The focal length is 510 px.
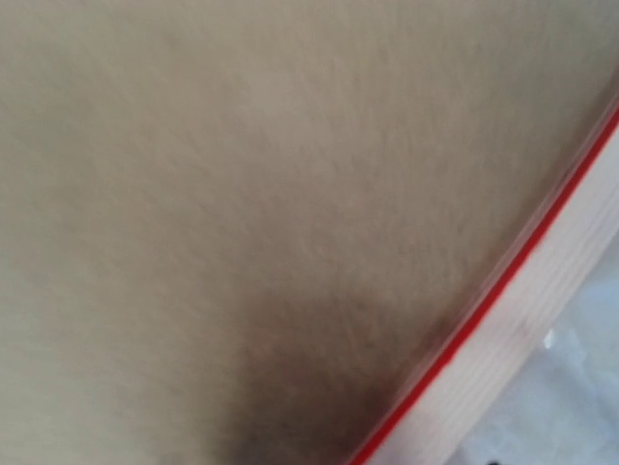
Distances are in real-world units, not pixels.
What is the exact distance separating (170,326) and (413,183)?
0.070m

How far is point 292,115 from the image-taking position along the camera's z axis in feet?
0.410

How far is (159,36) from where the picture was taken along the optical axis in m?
0.124

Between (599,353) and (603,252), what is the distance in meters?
0.028

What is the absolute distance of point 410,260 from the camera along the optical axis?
0.411ft

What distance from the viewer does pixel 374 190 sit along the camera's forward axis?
0.125 meters

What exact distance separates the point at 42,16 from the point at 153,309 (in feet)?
0.272

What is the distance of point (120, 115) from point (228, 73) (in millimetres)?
30

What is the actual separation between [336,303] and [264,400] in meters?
0.030

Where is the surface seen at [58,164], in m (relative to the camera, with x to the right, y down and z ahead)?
(-0.065, -0.018, 0.123)

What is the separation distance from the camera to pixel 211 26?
0.125m

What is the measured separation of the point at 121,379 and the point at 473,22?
0.133 meters

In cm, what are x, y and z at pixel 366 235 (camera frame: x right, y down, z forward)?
(1.4, 0.1, 12.5)

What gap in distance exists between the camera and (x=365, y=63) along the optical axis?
126mm

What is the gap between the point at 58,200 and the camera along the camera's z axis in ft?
0.403

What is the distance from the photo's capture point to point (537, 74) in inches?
5.15

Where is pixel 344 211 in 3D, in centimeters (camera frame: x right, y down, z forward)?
(0.9, -0.5, 12.5)

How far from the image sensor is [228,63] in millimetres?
125
